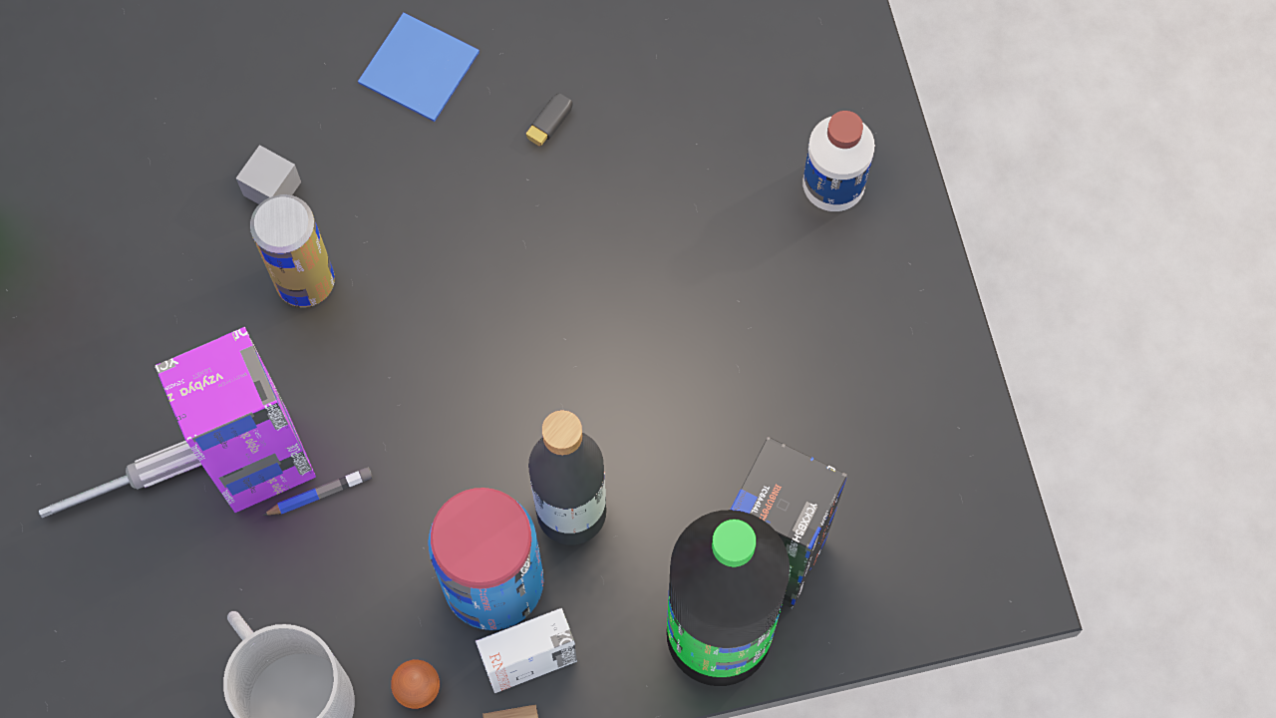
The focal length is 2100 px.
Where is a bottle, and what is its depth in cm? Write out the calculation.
Pixel: (567, 481)
Endpoints: (530, 480), (603, 475)
Size in the image = √((603 − 530)² + (480 − 475)²) = 73 px
Real size ≈ 5.7 cm
Depth = focal length × real size ÷ size in the image = 2100 × 5.7 ÷ 73 = 164.0 cm
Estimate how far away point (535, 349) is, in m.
1.845
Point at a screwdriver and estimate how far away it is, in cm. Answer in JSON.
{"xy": [139, 475], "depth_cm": 178.4}
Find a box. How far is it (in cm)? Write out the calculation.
Pixel: (235, 420)
Endpoints: (186, 442), (281, 400)
Size in the image = √((281 − 186)² + (442 − 400)²) = 104 px
Real size ≈ 7.8 cm
Depth = focal length × real size ÷ size in the image = 2100 × 7.8 ÷ 104 = 157.5 cm
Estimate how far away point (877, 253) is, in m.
1.875
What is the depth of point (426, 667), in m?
1.717
